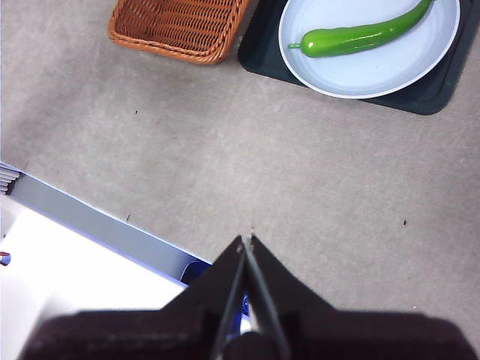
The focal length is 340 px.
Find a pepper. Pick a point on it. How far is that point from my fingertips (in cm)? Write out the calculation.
Where the fingertips would meet: pixel (245, 244), depth ≈ 13.4 cm
Pepper: pixel (360, 37), depth ≈ 39.5 cm
Ahead = object depth - fingertip depth = 39.5 - 13.4 = 26.1 cm
Right of the fingertips ≈ 13.3 cm
Down from the fingertips ≈ -19.1 cm
Total distance = sqrt(ahead^2 + right^2 + down^2) = sqrt(26.1^2 + 13.3^2 + (-19.1)^2) = 35.0 cm
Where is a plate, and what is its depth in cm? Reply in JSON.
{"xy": [390, 70], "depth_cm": 40.0}
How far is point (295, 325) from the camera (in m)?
0.062
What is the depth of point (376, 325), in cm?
5.5
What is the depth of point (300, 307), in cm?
8.0
